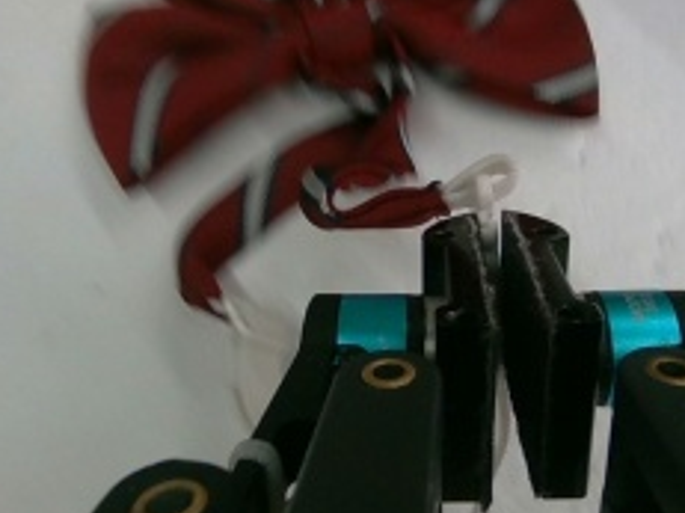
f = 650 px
what depth is the spot at (544, 345) at
I need it in centimetres. Round it. Number only.
Answer: 8
Is the spot at (217, 146) less than 9 cm away from where the picture was taken?
Answer: No.
which one closer to camera, the spot at (298, 131) or the spot at (564, 348)?
Answer: spot at (564, 348)
